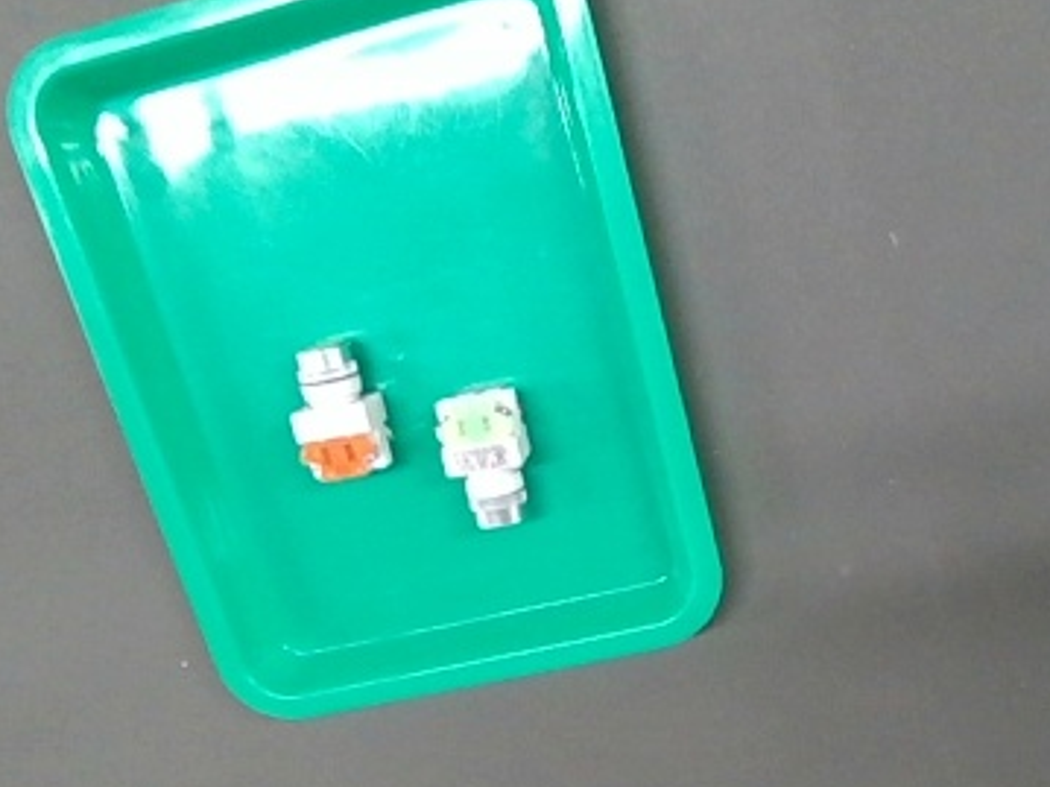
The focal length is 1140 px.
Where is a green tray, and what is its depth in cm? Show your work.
Location: (361, 144)
Opposite edges: (113, 395), (646, 262)
Size in pixels = sqrt((646 - 113)^2 + (395 - 262)^2) = 549 px
Real size ≈ 26.4 cm
Depth = focal length * real size / size in pixels = 1140 * 26.4 / 549 = 54.8 cm
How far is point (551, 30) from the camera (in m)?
0.492
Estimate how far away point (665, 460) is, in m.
0.534
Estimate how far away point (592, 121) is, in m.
0.484
